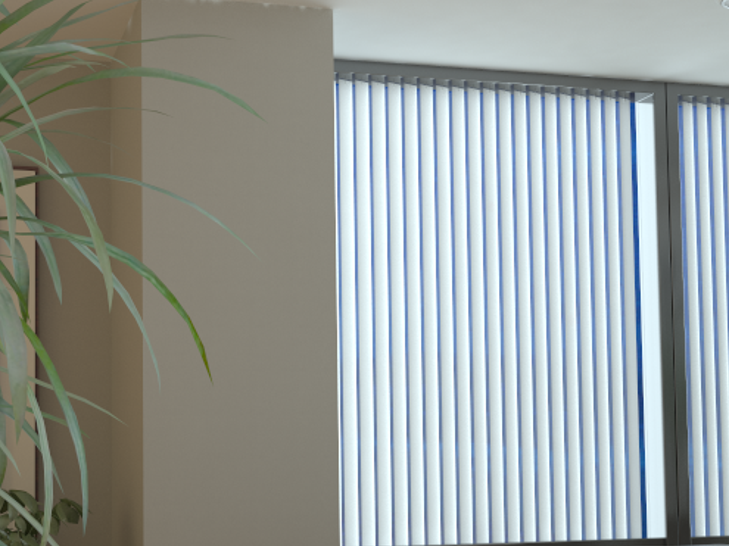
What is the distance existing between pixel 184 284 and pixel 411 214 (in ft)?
5.01

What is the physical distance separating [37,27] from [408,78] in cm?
175

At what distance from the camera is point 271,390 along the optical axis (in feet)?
16.9

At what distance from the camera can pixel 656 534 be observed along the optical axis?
6.44 metres

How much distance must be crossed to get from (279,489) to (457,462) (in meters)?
1.37

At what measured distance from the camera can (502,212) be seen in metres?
6.40

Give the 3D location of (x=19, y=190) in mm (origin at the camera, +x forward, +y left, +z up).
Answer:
(5815, 1555, 372)

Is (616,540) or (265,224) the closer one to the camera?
(265,224)

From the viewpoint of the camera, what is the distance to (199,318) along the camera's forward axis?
16.7 ft

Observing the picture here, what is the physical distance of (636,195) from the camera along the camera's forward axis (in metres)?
6.71

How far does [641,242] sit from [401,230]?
1296 mm

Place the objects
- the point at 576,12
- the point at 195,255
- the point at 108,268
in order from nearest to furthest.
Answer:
1. the point at 108,268
2. the point at 195,255
3. the point at 576,12

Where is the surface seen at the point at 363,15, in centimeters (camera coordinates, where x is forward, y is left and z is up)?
(553, 1, 107)

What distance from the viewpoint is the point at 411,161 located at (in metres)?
6.29

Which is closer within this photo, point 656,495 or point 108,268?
point 108,268

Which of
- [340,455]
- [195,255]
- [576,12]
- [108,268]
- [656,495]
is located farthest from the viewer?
[656,495]

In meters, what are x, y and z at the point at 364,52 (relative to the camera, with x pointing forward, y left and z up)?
(6.03, 0.00, 1.00)

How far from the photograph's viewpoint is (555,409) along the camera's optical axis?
636cm

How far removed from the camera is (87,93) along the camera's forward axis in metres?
6.01

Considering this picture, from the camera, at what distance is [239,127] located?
17.2 ft

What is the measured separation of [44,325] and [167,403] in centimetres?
108

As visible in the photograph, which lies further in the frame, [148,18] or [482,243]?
[482,243]

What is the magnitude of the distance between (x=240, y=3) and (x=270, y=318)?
128 centimetres
